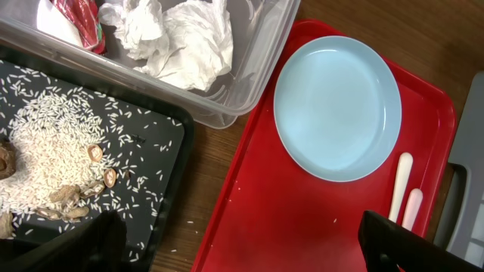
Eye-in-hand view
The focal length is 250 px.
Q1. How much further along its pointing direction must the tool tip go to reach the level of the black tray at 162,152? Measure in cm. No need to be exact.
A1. 17 cm forward.

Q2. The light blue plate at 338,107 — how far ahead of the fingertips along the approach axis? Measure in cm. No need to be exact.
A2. 24 cm.

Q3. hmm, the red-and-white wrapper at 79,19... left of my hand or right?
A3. Left!

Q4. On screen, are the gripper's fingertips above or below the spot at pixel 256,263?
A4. The gripper's fingertips appear above the spot at pixel 256,263 in the photo.

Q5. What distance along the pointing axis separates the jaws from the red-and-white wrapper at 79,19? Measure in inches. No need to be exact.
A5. Approx. 8 in.

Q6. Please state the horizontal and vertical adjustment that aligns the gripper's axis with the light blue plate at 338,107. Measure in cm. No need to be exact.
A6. Move the gripper 13 cm to the right and 4 cm down.

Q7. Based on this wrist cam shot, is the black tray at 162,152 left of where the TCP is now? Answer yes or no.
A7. Yes.

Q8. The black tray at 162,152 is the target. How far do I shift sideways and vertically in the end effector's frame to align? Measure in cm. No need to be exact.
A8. In the end effector's frame, pointing the fingers straight at the black tray at 162,152 calls for a shift of 9 cm to the left and 6 cm down.

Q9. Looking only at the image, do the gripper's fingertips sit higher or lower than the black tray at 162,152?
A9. In the image, the gripper's fingertips appear lower than the black tray at 162,152.

